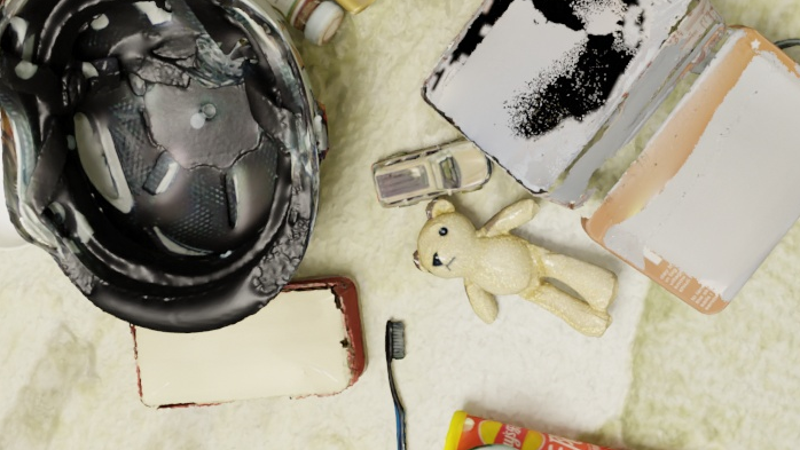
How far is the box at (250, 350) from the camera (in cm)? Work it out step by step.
Opposite edges: (134, 356), (363, 332)
Real size ~ 17.4 cm
Apparent size = sqrt((363 - 134)**2 + (356 - 332)**2) = 230 px
Focal length ~ 1050 px
Distance = focal length * real size / apparent size = 1050 * 17.4 / 230 = 79.4 cm
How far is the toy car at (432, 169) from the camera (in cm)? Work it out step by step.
Opposite edges: (374, 188), (492, 162)
Real size ~ 9.0 cm
Apparent size = sqrt((492 - 374)**2 + (188 - 162)**2) = 121 px
Distance = focal length * real size / apparent size = 1050 * 9.0 / 121 = 78.1 cm
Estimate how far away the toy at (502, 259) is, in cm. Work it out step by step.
Opposite edges: (413, 252), (617, 279)
Real size ~ 15.0 cm
Apparent size = sqrt((617 - 413)**2 + (279 - 252)**2) = 206 px
Distance = focal length * real size / apparent size = 1050 * 15.0 / 206 = 76.5 cm
